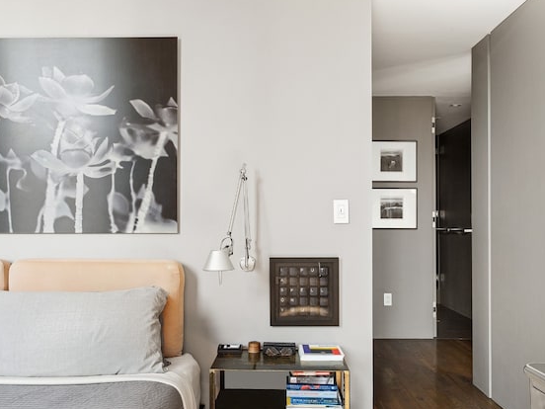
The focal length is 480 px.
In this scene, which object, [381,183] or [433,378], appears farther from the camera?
[381,183]

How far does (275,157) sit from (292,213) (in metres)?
0.32

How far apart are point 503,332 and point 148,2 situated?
3.07 metres

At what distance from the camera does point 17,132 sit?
2561 mm

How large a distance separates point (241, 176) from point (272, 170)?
175 millimetres

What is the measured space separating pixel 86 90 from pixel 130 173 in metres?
0.51

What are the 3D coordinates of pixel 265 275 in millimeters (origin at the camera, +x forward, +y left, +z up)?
(2580, 41, -381)

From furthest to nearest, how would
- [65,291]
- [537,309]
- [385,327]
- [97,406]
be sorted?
[385,327], [537,309], [65,291], [97,406]

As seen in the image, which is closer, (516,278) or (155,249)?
(155,249)

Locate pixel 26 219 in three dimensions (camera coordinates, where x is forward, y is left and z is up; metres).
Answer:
(2.55, 1.34, -0.08)

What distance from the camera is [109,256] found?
257 centimetres

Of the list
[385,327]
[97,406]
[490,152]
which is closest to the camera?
[97,406]

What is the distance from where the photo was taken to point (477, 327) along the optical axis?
146 inches

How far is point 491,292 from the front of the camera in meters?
3.49

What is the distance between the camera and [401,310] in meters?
5.15

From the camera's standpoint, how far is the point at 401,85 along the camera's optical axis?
4.81 meters

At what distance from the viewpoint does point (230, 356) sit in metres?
2.36

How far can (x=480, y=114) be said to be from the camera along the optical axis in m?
3.68

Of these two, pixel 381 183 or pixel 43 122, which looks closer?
pixel 43 122

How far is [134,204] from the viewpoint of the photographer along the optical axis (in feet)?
8.40

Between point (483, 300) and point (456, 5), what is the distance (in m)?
2.08

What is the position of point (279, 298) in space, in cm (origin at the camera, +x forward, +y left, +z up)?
(255, -4, -50)

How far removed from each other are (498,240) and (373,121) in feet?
7.21
